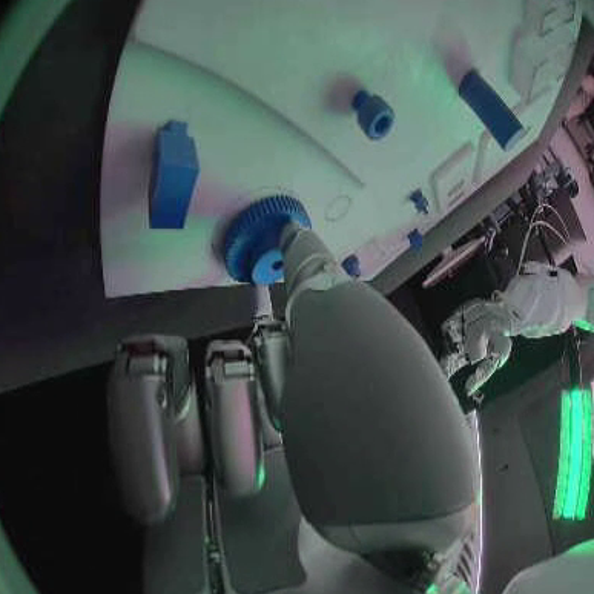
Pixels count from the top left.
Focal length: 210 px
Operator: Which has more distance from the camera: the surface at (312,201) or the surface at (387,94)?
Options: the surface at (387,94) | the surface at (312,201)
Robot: the surface at (312,201)
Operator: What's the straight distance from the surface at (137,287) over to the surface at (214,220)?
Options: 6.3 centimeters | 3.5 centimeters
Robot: 6.3 centimeters
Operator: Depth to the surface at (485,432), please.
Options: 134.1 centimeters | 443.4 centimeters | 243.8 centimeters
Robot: 134.1 centimeters
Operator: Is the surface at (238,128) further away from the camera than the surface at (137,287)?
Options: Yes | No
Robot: No
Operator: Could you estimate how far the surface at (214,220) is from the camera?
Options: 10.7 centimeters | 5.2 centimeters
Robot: 10.7 centimeters
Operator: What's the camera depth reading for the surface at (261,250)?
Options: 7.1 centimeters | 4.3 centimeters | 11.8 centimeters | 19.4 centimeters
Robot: 11.8 centimeters
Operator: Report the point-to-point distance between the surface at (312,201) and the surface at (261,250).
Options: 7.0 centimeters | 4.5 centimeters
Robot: 4.5 centimeters
